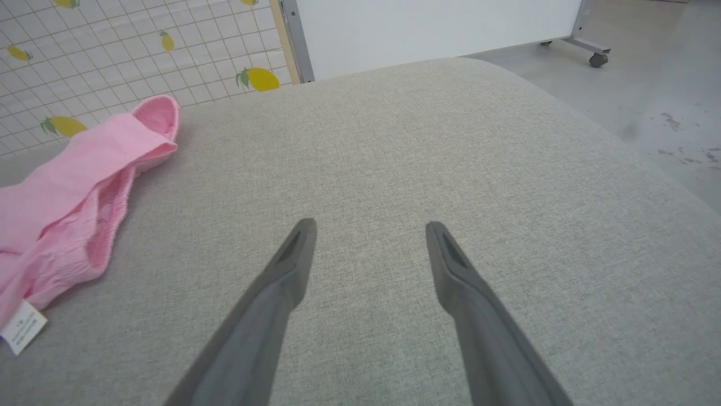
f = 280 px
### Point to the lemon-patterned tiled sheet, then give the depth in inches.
(112, 45), 26.6 in

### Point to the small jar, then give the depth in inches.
I can't answer that: there isn't a small jar in the photo.

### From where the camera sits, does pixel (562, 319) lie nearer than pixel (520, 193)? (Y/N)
Y

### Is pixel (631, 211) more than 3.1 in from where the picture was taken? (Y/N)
Y

